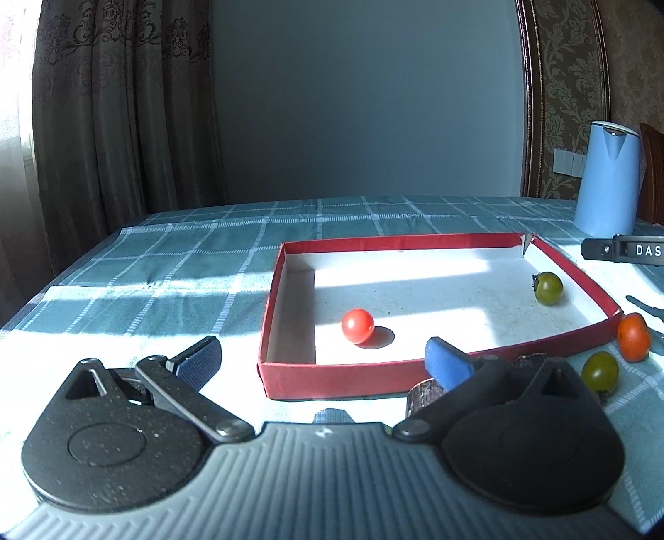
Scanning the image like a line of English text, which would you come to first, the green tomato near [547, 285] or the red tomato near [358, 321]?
The red tomato.
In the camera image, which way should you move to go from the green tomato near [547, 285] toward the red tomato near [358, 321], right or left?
Left.
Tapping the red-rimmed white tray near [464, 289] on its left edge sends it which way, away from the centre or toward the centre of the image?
Away from the centre.
